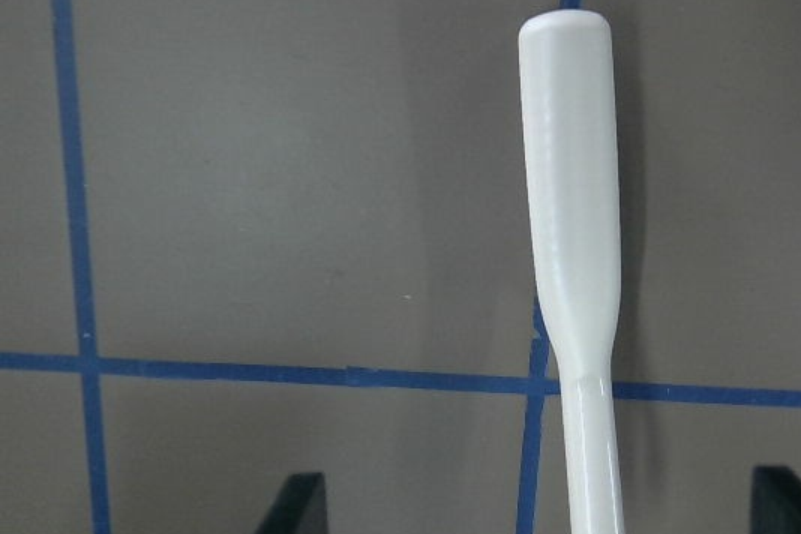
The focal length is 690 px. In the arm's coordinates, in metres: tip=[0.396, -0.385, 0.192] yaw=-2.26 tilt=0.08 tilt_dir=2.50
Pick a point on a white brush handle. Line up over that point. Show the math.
White brush handle: pixel (564, 44)
Going straight down, the gripper lands at: (506, 279)
Gap right in the picture: about 0.023 m
Gap up in the picture: about 0.112 m
Picture right, in the arm's axes = (cos(yaw), sin(yaw)) = (cos(-2.26), sin(-2.26)) = (-0.636, -0.772)
Picture up, in the arm's axes = (-sin(yaw), cos(yaw)) = (0.772, -0.636)
Move = gap right * picture right + gap up * picture up = 0.023 * (-0.636, -0.772) + 0.112 * (0.772, -0.636) = (0.072, -0.089) m
Target = tip + move = (0.396, -0.385) + (0.072, -0.089) = (0.468, -0.474) m
Length of the move = sqrt(0.072^2 + (-0.089)^2) = 0.114 m
Already lined up (within 0.02 m)? 0.114 >= 0.02, so no
